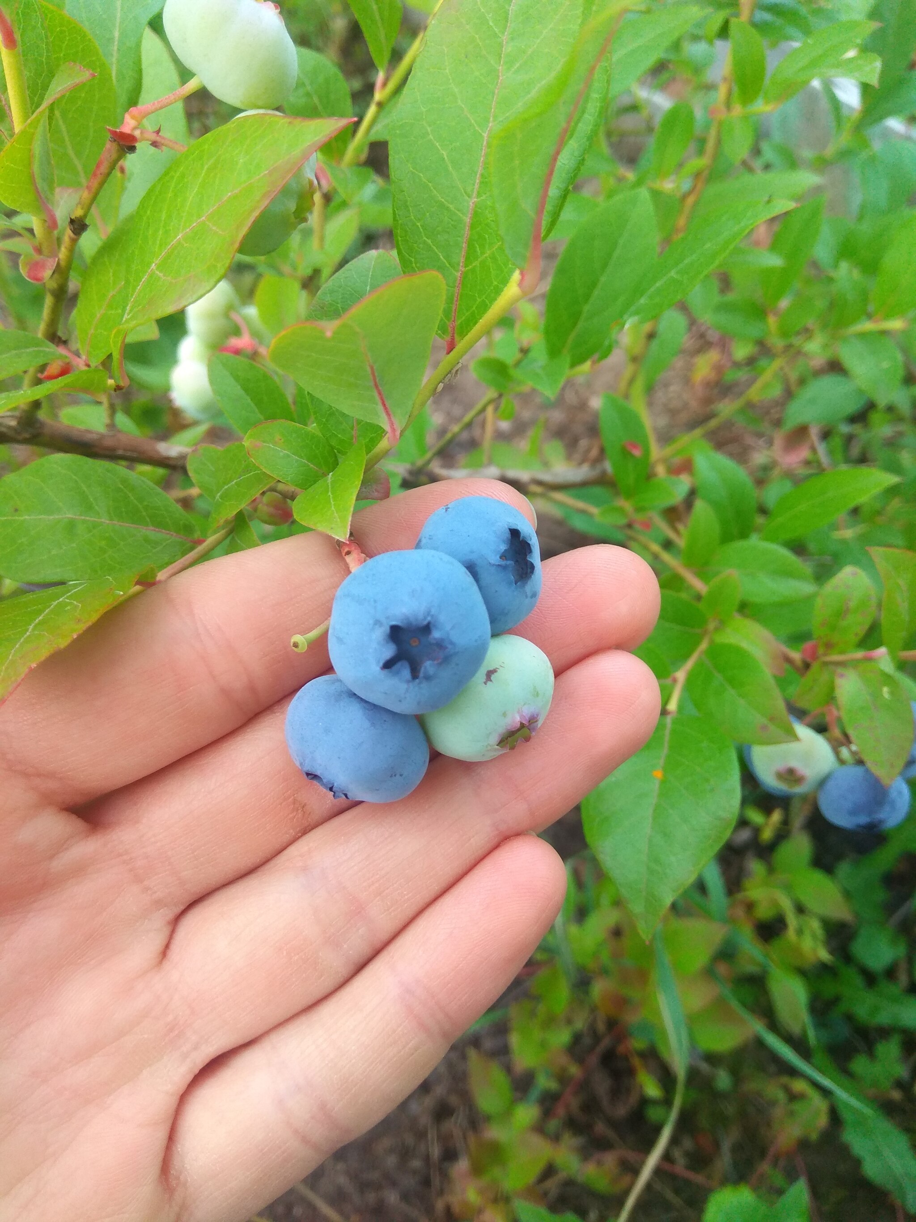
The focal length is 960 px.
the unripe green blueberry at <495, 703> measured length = 1.8 centimetres.
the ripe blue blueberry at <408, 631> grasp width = 1.9 centimetres.
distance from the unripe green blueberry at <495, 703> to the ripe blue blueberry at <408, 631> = 1.9 centimetres.
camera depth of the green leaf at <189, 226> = 10.5 centimetres.
